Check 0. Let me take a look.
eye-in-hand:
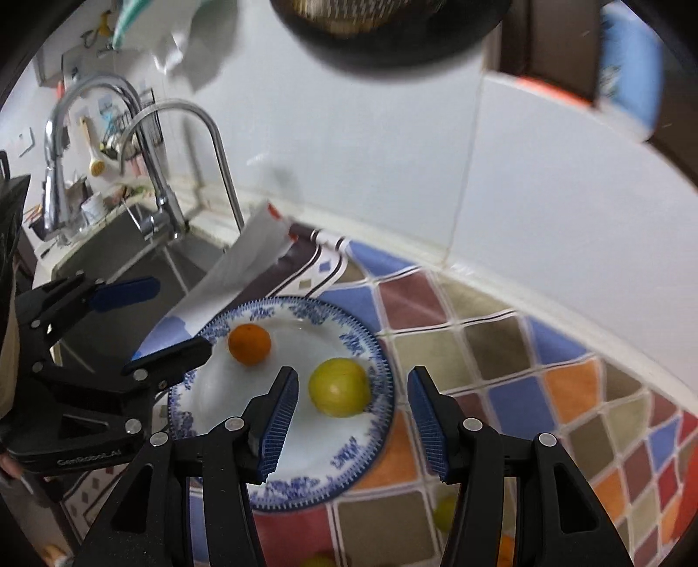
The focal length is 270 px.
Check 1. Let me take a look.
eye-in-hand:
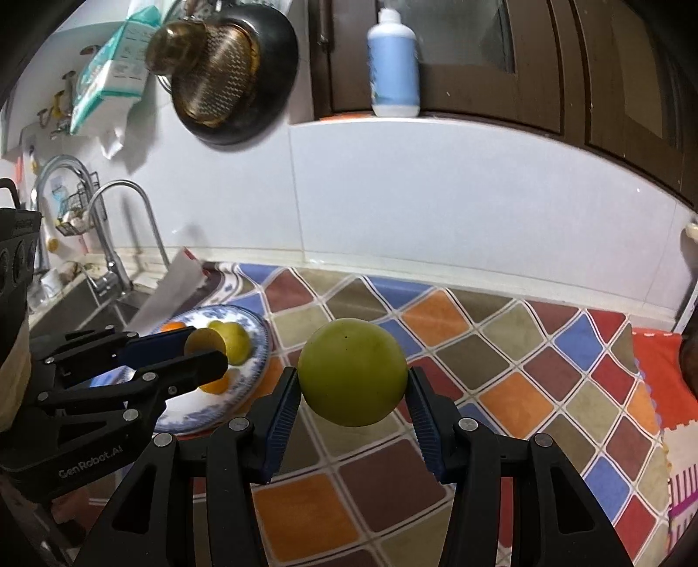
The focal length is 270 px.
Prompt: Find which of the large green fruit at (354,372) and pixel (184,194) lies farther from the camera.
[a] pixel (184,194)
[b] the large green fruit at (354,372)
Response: a

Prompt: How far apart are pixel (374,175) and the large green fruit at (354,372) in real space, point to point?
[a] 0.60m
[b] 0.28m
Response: b

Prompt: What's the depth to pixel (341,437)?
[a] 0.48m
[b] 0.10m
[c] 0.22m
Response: c

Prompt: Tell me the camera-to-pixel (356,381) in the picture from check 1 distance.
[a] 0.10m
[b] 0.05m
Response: a

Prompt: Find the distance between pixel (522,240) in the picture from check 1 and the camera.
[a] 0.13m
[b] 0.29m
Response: b

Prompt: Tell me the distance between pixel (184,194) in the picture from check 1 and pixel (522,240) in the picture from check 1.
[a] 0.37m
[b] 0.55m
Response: b

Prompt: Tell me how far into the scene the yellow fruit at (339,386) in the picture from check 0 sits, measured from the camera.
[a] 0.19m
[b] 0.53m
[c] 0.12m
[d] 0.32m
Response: a

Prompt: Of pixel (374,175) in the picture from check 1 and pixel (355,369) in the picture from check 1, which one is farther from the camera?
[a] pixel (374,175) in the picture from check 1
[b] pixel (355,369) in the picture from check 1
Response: a

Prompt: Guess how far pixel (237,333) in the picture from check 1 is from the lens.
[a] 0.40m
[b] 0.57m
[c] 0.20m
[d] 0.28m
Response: d

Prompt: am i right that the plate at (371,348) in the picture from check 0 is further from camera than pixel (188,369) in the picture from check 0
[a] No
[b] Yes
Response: b

